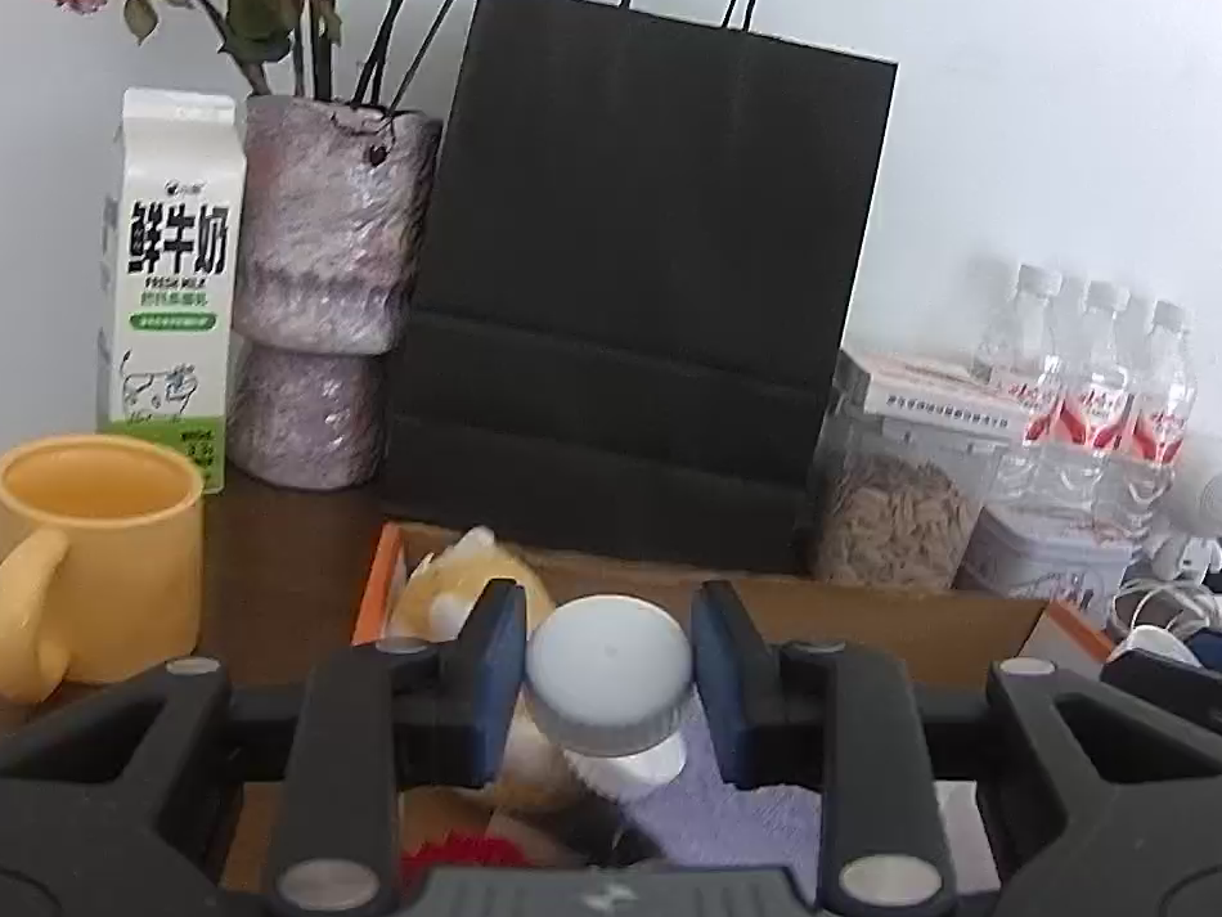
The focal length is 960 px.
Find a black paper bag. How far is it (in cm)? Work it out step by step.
Location: (650, 202)
Edges: (438, 174), (855, 264)
Size in the image = √((855 - 438)² + (264 - 174)²) = 427 px
Actual size ≈ 25.0 cm
Distance = focal length × actual size / size in the image = 960 × 25.0 / 427 = 56.2 cm
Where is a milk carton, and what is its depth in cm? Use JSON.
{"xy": [170, 219], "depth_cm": 48.9}
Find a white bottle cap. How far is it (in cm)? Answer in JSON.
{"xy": [606, 666], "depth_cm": 12.9}
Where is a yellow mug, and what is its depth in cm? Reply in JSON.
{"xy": [142, 579], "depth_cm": 34.2}
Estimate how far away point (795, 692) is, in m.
0.10
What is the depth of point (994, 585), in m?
0.59
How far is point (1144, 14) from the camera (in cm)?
62.6
